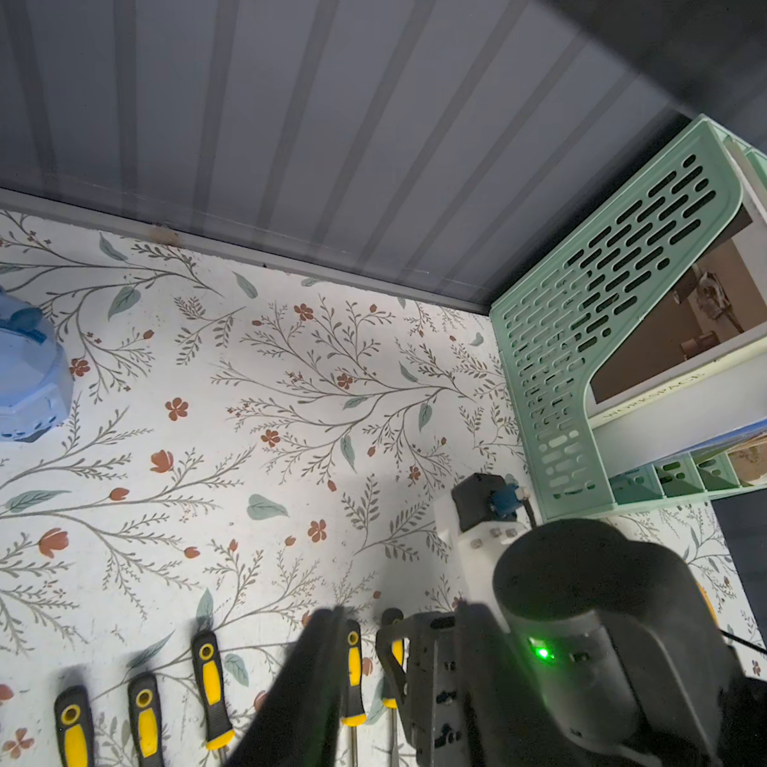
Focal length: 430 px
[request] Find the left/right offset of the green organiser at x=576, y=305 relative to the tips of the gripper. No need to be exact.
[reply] Right by 18 cm.
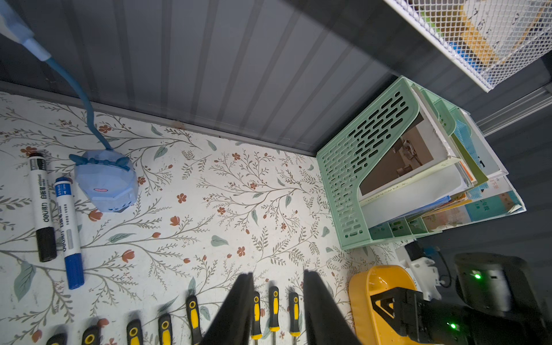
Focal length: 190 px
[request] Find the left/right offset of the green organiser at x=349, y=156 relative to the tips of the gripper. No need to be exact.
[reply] Right by 18 cm.
